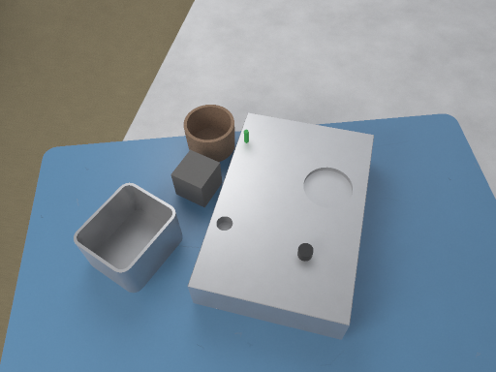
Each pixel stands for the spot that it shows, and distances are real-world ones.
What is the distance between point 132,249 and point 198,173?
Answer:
88 millimetres
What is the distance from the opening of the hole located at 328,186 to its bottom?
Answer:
4 millimetres
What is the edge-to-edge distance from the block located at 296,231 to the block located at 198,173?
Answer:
10 millimetres
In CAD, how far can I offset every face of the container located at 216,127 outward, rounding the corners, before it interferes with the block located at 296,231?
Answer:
9 millimetres
